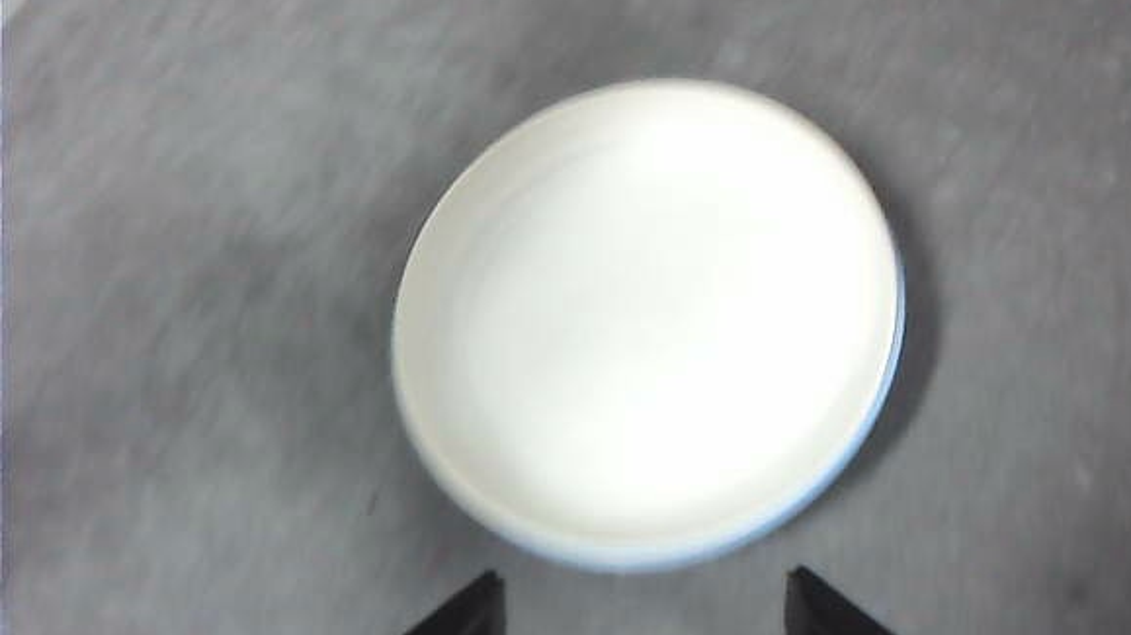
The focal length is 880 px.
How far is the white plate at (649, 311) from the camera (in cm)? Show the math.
Physical span ≈ 20.3 cm
Edges: (430, 470), (862, 181)
Span in pixels = √((862 - 430)² + (470 - 181)²) = 520 px
Distance = focal length · physical span / span in pixels = 880 · 20.3 / 520 = 34.4 cm
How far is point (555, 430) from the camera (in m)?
0.364
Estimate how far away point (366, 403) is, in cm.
40.8
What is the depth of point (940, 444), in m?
0.321
